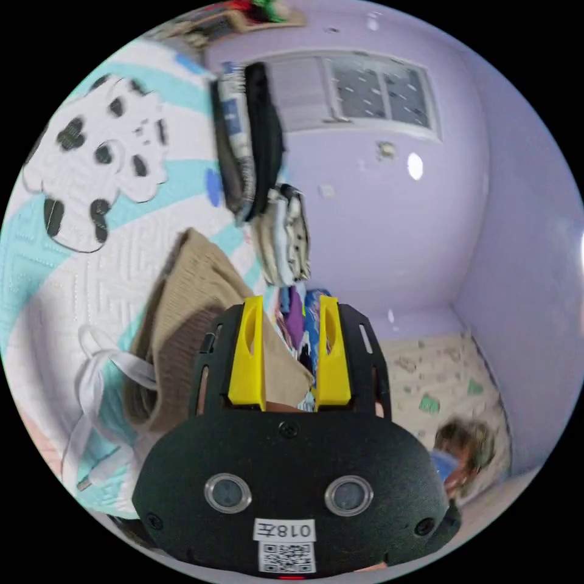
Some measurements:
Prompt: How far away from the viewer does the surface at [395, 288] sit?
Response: 2.09 meters.

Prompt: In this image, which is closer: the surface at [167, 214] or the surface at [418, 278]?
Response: The surface at [167, 214].

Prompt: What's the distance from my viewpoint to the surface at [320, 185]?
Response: 1.36 meters.

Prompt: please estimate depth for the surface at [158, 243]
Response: 0.17 meters.

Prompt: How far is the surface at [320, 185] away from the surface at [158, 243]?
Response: 1.59 meters.

